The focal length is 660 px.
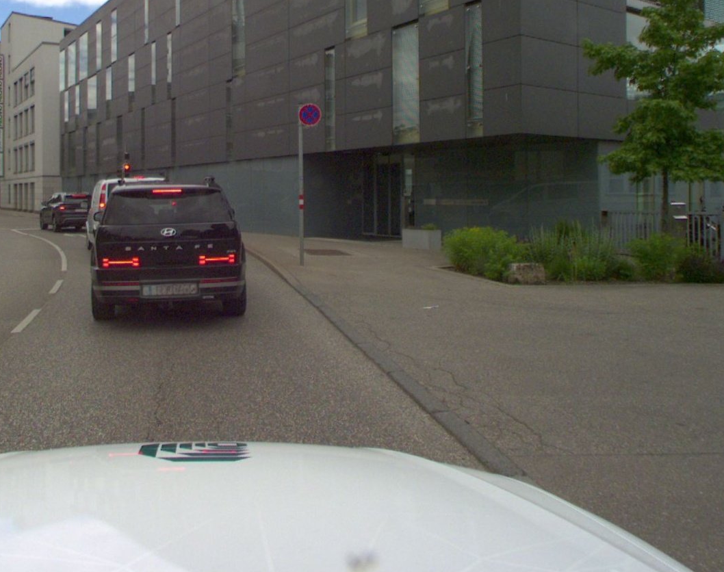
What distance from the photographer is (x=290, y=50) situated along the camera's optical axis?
21968 mm

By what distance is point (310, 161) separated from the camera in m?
22.3

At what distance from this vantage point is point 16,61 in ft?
198

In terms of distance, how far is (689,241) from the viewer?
43.7 feet

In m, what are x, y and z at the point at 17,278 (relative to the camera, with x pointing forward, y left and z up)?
(11.25, 6.29, 0.02)

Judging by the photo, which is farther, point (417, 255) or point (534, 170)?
point (534, 170)

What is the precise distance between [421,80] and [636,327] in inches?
435

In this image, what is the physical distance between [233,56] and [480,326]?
20.5 meters

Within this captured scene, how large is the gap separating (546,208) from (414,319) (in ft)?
40.4

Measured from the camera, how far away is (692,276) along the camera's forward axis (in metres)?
13.1

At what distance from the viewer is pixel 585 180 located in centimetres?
1860

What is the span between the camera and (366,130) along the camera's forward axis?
19416 mm

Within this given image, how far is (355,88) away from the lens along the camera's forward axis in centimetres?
1957

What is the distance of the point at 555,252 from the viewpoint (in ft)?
46.0

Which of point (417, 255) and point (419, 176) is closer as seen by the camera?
point (417, 255)

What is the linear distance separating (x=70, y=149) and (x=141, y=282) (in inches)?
1678

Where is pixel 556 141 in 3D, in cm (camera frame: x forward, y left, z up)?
(1896, -484, 378)

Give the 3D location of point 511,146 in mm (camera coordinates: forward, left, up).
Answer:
(19847, -3958, 3869)

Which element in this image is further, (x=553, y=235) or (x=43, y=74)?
(x=43, y=74)

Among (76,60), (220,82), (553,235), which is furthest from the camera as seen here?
(76,60)

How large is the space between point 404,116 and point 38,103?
45.0 metres

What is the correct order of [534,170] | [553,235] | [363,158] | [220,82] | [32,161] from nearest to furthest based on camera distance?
[553,235], [534,170], [363,158], [220,82], [32,161]

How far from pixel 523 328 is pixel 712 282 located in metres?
6.47
